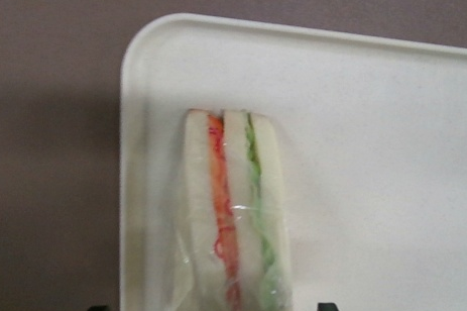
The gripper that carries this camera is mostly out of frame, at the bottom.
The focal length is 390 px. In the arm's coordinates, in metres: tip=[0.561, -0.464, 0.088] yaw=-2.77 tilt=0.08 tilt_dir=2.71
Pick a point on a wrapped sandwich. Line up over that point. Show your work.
Wrapped sandwich: pixel (237, 257)
Where the gripper would land: (240, 298)
Offset right in the picture ≈ -0.001 m
Offset up in the picture ≈ 0.015 m
Picture right, in the arm's axes = (cos(yaw), sin(yaw)) = (cos(-2.77), sin(-2.77)) = (-0.932, -0.363)
Picture up, in the arm's axes = (-sin(yaw), cos(yaw)) = (0.363, -0.932)
Move = offset right * picture right + offset up * picture up = -0.001 * (-0.932, -0.363) + 0.015 * (0.363, -0.932) = (0.006, -0.014) m
New position = tip + move = (0.561, -0.464) + (0.006, -0.014) = (0.567, -0.478) m
Distance to move = sqrt(0.006^2 + (-0.014)^2) = 0.015 m
Lined up before moving (within 0.02 m)? 0.015 < 0.02, so yes
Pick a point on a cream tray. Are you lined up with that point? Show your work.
Cream tray: pixel (427, 188)
Where the gripper would land: (240, 298)
Offset right in the picture ≈ 0.119 m
Offset up in the picture ≈ 0.029 m
Picture right, in the arm's axes = (cos(yaw), sin(yaw)) = (cos(-2.77), sin(-2.77)) = (-0.932, -0.363)
Picture up, in the arm's axes = (-sin(yaw), cos(yaw)) = (0.363, -0.932)
Move = offset right * picture right + offset up * picture up = 0.119 * (-0.932, -0.363) + 0.029 * (0.363, -0.932) = (-0.100, -0.070) m
New position = tip + move = (0.561, -0.464) + (-0.100, -0.070) = (0.461, -0.534) m
Distance to move = sqrt((-0.100)^2 + (-0.070)^2) = 0.122 m
Lined up (within 0.02 m)? 0.122 >= 0.02, so no
